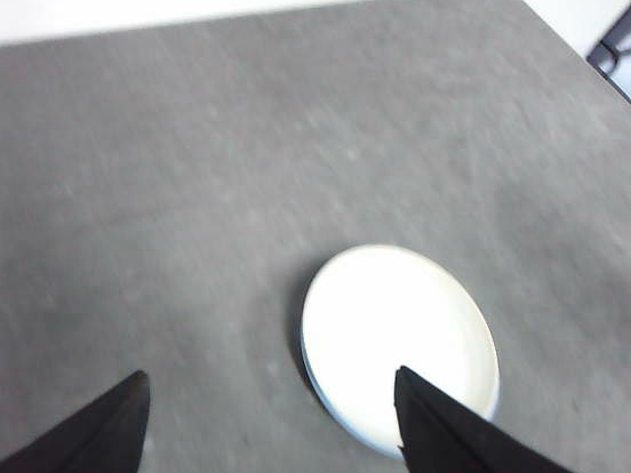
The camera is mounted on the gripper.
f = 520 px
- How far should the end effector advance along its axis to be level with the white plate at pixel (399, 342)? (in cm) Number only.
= 36.1
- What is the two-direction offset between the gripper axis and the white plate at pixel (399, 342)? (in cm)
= right: 12.7, down: 19.4
